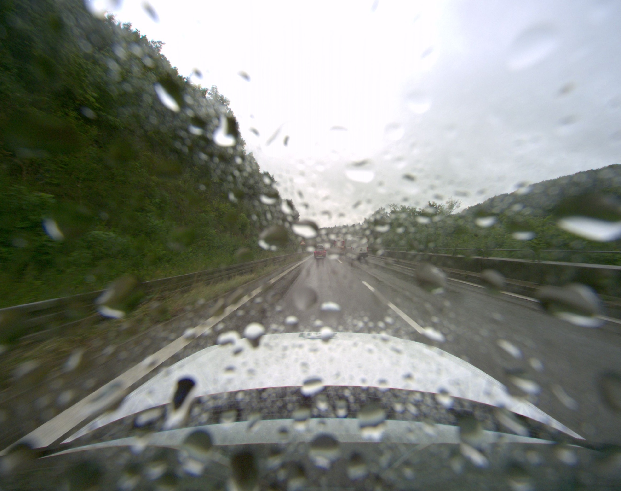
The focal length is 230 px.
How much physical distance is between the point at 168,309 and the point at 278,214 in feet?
185

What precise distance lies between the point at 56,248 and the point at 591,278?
1456cm

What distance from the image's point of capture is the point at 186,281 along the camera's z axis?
6184 millimetres

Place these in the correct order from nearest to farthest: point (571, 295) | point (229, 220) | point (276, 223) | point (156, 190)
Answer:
1. point (571, 295)
2. point (156, 190)
3. point (229, 220)
4. point (276, 223)

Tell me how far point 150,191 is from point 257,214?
30.2 m

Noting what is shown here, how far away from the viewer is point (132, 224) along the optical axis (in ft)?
34.0

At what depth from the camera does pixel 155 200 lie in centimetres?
1227

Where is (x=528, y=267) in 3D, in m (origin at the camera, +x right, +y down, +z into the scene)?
(7.52, 0.80, 8.18)

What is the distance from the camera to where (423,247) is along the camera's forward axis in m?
22.0

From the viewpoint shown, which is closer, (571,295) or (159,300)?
(159,300)

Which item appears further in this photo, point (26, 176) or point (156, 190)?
point (156, 190)

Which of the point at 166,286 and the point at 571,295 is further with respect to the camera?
the point at 571,295

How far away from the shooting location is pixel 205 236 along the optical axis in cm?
1570

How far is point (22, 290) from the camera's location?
4.57 metres

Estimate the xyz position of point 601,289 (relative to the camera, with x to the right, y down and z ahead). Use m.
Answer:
(7.40, 1.16, 6.00)

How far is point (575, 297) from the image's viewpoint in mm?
6052

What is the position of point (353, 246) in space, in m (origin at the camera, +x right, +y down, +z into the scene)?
(4.20, 0.28, 25.36)

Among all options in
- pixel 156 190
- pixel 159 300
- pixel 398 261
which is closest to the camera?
pixel 159 300

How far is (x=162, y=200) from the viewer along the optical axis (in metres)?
13.1

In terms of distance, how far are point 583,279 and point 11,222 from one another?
15.4 meters

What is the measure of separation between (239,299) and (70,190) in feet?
27.1

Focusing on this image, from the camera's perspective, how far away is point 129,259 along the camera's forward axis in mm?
8078

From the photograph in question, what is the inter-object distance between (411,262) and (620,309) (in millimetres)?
12549
